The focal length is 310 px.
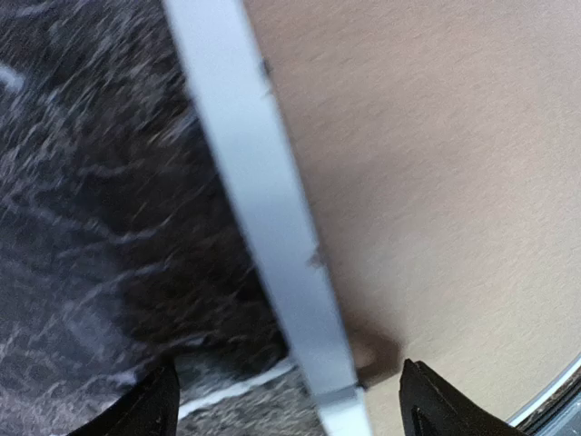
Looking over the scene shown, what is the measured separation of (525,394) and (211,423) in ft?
0.639

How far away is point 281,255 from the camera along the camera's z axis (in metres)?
0.087

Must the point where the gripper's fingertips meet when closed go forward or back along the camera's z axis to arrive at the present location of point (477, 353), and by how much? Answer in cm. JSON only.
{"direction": "forward", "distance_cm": 2.0}

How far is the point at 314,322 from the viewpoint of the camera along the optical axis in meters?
0.094

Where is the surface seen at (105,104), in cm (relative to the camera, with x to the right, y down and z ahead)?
(-4.7, -3.1, 7.0)

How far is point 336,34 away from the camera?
0.233 feet

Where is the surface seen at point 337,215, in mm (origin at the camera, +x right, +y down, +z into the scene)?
(15, -1, 84)

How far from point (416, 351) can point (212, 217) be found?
0.289 ft

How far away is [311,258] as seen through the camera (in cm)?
8.7

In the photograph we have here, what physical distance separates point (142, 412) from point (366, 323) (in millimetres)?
73

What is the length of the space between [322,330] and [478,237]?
0.063 m

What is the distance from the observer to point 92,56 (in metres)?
0.065

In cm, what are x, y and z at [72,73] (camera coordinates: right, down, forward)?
(-5.8, -4.0, 6.5)

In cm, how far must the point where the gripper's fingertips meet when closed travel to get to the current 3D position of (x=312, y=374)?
1.2

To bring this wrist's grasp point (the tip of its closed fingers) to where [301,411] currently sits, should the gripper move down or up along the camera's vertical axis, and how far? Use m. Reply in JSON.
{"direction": "down", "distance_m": 0.024}

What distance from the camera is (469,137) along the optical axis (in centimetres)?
8.4

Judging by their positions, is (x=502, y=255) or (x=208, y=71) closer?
(x=208, y=71)

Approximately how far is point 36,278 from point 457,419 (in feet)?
0.411

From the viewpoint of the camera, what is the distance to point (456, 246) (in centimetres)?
9.4

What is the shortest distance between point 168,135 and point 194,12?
34 millimetres

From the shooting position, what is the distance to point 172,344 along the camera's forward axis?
0.091 m

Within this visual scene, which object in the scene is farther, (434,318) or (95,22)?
(434,318)

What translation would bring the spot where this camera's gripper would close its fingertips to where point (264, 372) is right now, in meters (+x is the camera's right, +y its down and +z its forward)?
(-0.009, 0.000, 0.008)

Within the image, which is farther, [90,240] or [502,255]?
[502,255]

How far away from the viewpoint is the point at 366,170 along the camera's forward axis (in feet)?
0.269
